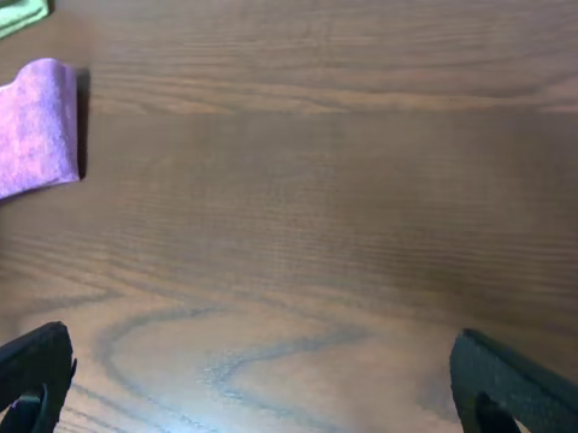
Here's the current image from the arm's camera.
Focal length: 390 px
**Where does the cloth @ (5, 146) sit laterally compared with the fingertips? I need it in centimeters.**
left by 24.3

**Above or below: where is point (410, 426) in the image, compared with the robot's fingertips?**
below

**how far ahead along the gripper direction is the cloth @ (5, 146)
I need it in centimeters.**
29.0

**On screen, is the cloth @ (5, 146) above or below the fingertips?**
above

